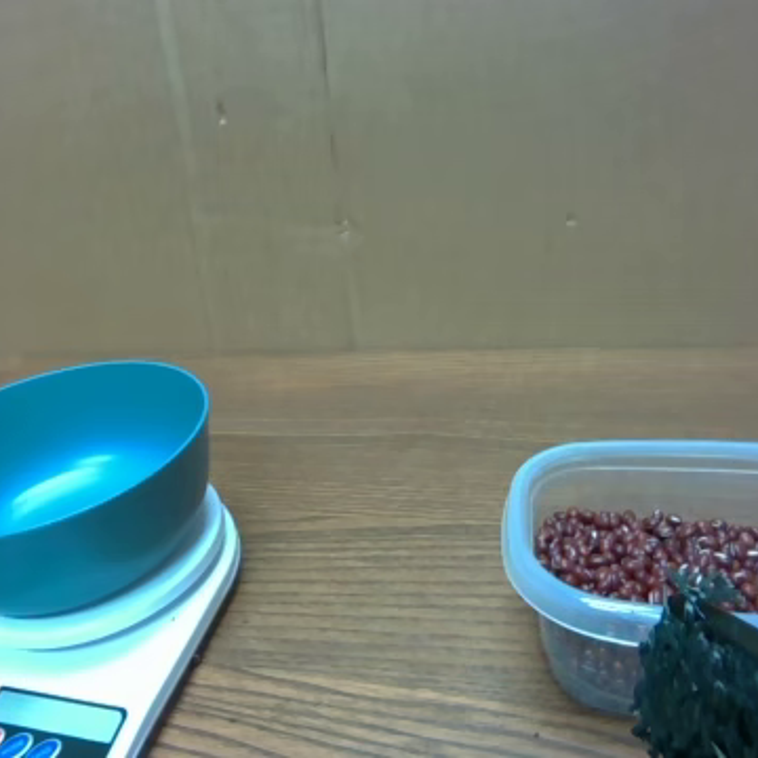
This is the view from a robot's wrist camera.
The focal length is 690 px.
sideways and up-down end effector shift to the scale near (89, 666) - left by 10.8 cm and down by 17.7 cm
the bowl near (32, 497) horizontal side vs hand - left
TCP to the bowl near (32, 497) along tool axis - 26.3 cm
